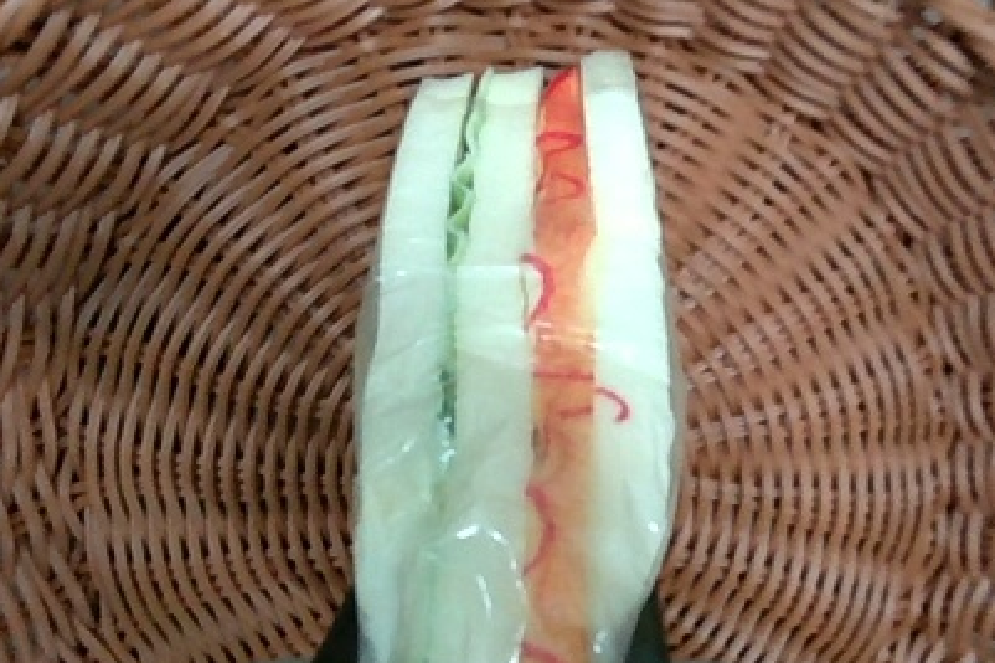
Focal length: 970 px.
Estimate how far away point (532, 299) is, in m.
0.15
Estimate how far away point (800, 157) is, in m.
0.23
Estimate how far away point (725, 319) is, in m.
0.23
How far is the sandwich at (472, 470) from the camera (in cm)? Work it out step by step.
Actual size ≈ 4.8 cm
Endpoints: (359, 468), (679, 476)
Size in pixels = √((679 − 359)² + (476 − 468)²) = 320 px
Distance from the camera = focal length × actual size ÷ size in pixels = 970 × 4.8 ÷ 320 = 14.6 cm
